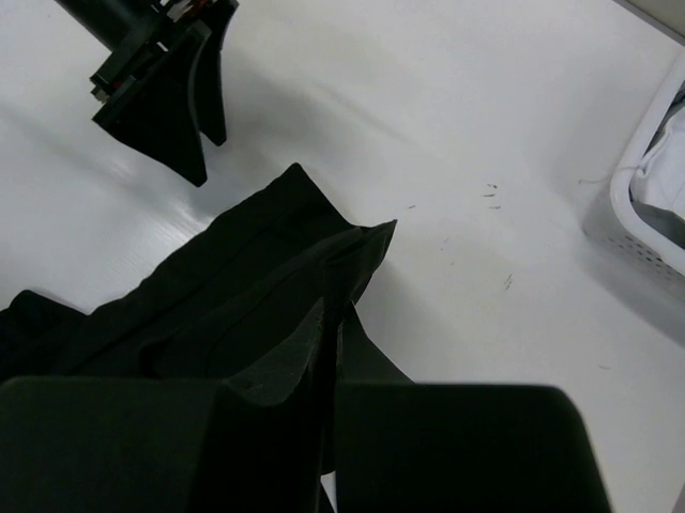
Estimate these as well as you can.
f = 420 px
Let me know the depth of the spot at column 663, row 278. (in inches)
15.4 inches
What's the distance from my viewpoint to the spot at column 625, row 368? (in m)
0.398 meters
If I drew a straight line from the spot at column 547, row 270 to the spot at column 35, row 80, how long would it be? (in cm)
53.2 centimeters
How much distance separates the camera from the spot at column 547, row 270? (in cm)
41.0 centimeters
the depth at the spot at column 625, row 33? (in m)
0.477 meters
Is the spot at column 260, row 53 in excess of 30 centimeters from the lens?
Yes
